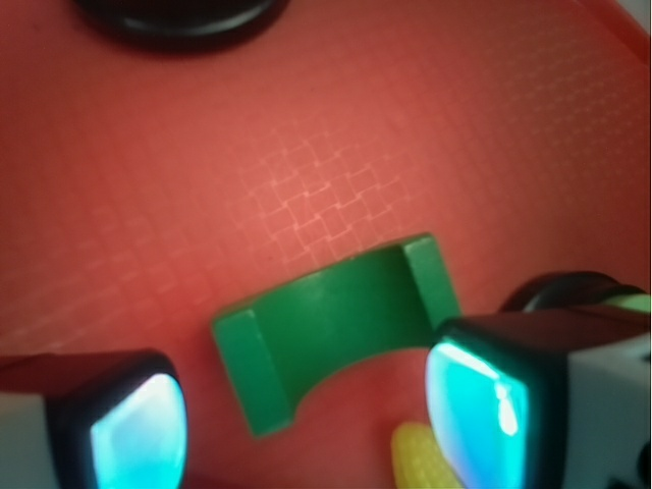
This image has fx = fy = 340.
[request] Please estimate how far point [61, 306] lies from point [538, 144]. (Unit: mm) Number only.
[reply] 190
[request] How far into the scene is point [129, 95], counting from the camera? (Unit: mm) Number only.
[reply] 108
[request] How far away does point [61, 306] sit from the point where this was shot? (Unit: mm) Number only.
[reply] 94
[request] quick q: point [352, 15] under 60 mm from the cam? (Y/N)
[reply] N
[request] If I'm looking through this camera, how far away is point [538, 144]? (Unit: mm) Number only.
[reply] 140
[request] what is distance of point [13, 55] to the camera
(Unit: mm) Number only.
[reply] 102
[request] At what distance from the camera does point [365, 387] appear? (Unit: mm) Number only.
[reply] 109
